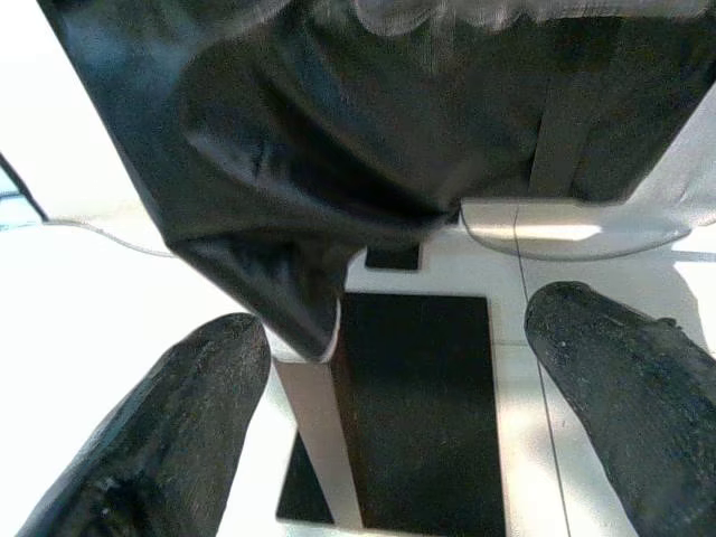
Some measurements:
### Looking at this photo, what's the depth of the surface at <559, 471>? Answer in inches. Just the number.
28.3

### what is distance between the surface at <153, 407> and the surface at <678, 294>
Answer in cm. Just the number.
101.0

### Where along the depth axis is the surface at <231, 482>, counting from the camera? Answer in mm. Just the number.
85

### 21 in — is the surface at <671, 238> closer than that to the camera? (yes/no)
No

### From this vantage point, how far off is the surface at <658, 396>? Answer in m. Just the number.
0.064

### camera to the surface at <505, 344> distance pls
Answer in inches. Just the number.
33.3

